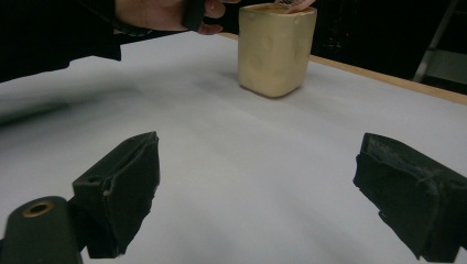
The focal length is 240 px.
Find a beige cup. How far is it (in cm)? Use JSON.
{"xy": [277, 48], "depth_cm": 29.6}
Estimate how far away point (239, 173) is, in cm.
22.1
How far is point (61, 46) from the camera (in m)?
0.27
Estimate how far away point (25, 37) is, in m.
0.24
